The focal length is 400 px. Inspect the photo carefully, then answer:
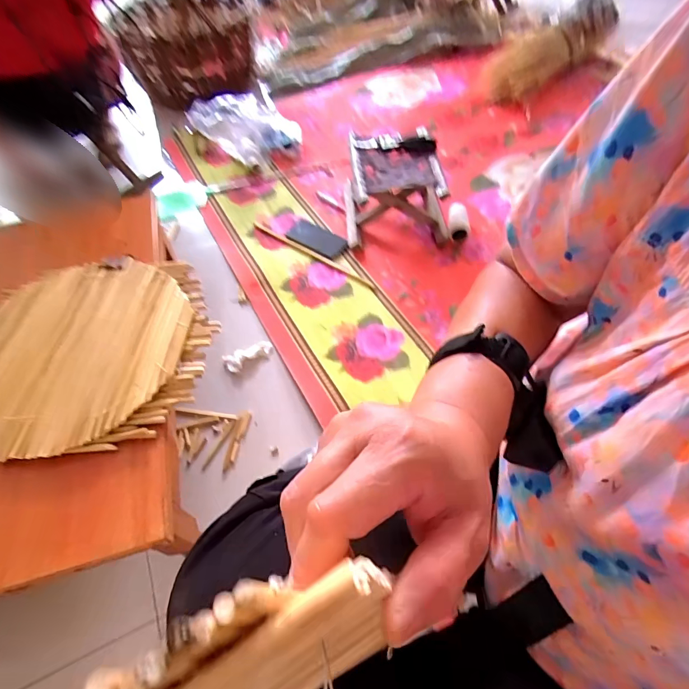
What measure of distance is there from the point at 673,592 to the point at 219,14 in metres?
1.985

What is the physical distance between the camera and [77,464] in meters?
0.528

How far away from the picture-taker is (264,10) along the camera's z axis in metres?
1.601

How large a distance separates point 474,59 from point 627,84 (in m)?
1.577

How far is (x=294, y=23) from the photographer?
63.98 inches

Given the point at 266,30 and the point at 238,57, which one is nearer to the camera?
the point at 238,57

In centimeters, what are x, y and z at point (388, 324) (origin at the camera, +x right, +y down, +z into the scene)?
(9.9, -4.5, 91.3)

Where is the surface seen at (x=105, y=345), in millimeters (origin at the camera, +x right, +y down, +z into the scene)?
(-362, 2, 613)

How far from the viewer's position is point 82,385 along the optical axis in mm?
573

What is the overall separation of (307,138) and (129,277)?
2.822 ft

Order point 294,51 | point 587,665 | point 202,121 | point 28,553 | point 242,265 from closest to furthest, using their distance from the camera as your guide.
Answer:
point 587,665 → point 28,553 → point 242,265 → point 202,121 → point 294,51

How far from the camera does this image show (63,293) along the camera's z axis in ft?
2.198

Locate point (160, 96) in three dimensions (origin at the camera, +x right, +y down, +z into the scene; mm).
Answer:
(-673, -909, 1482)

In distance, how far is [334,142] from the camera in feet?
4.381

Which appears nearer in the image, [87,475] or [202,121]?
[87,475]

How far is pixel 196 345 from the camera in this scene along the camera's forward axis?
615 millimetres

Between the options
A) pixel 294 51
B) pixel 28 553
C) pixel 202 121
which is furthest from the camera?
pixel 294 51

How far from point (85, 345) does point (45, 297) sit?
134mm

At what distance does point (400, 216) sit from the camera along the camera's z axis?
3.392 feet

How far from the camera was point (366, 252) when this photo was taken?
3.279 feet

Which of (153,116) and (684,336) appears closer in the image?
(684,336)

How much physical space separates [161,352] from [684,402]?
1.963 feet
